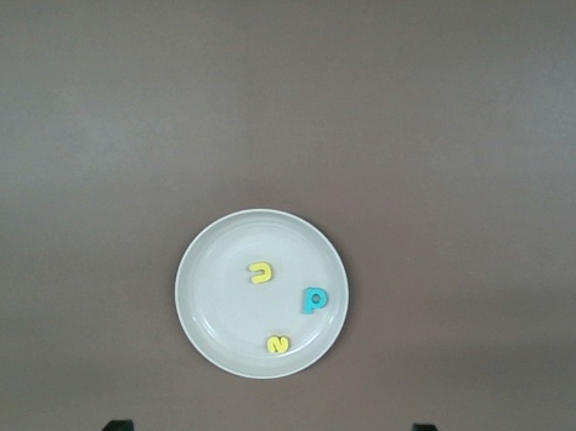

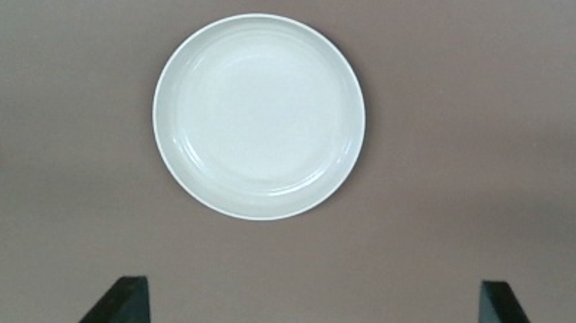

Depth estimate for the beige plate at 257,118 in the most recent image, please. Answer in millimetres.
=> 545
